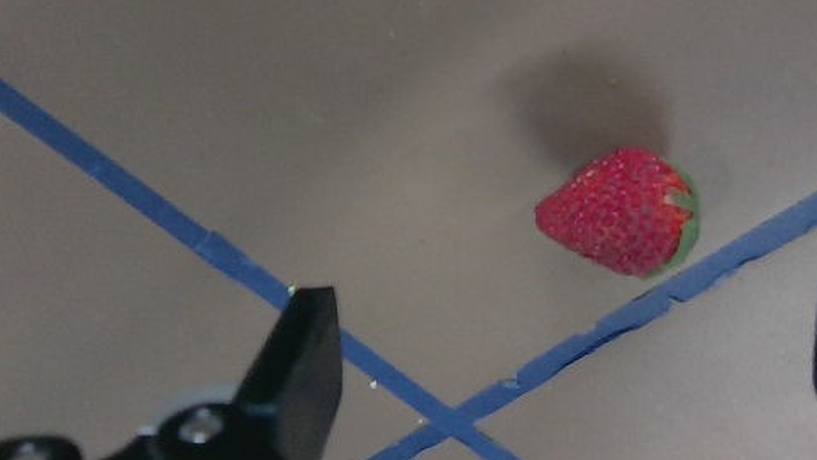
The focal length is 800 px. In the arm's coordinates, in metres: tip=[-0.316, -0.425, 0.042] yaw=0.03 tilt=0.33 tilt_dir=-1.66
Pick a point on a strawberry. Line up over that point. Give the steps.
Strawberry: at (626, 214)
Where the gripper would land: (573, 222)
Error right in the image ≈ 0.012 m
Error up in the image ≈ 0.003 m
Image right, in the arm's axes = (cos(yaw), sin(yaw)) = (cos(0.03), sin(0.03)) = (1.000, 0.030)
Image up, in the arm's axes = (-sin(yaw), cos(yaw)) = (-0.030, 1.000)
Move = error right × image right + error up × image up = 0.012 × (1.000, 0.030) + 0.003 × (-0.030, 1.000) = (0.012, 0.003) m
New position = tip + move = (-0.316, -0.425) + (0.012, 0.003) = (-0.304, -0.422) m
Distance to move = √(0.012² + 0.003²) = 0.012 m
Lined up to begin with (within 0.02 m)? 0.012 < 0.02, so yes
